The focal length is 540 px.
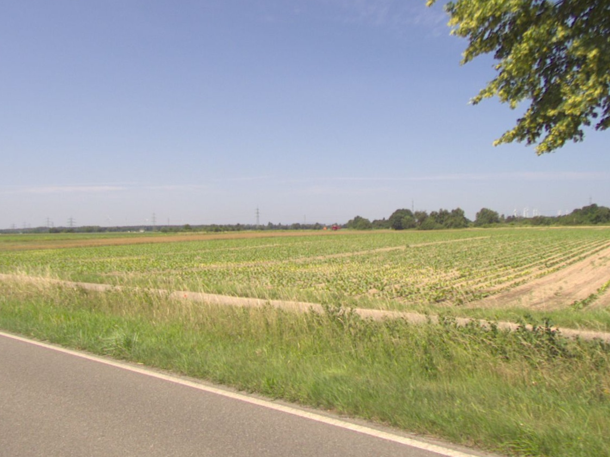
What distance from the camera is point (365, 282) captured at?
25.6 m

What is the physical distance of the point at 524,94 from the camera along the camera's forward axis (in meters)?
6.19

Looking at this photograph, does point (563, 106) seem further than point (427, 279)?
No

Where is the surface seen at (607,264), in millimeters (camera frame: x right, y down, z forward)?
(18063, 2082, 33234)

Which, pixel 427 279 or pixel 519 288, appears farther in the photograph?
pixel 427 279

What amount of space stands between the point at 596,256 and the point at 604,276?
1498 centimetres

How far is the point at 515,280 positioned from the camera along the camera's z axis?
25232 millimetres

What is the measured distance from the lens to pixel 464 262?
38798mm

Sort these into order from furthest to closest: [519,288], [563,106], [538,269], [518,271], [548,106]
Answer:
1. [538,269]
2. [518,271]
3. [519,288]
4. [548,106]
5. [563,106]

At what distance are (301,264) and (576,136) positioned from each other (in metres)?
35.9

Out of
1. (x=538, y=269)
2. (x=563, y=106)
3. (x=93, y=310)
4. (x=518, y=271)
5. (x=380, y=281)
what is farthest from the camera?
(x=538, y=269)

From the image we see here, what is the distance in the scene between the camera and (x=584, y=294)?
19210 mm

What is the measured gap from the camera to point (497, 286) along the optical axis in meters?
22.8

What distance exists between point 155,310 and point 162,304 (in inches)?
48.5

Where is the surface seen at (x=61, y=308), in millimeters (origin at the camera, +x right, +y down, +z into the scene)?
(-4528, 1457, 9890)

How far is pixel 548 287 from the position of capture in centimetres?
2172

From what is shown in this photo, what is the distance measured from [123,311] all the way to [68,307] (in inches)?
42.4

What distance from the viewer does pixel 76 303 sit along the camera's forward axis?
11.1 metres

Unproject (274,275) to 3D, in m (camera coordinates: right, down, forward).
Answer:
(-1.69, 2.53, 29.73)

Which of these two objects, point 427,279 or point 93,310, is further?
point 427,279

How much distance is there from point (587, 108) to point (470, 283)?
18801 mm

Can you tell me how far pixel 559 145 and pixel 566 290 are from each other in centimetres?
1630

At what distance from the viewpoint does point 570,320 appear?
1113cm
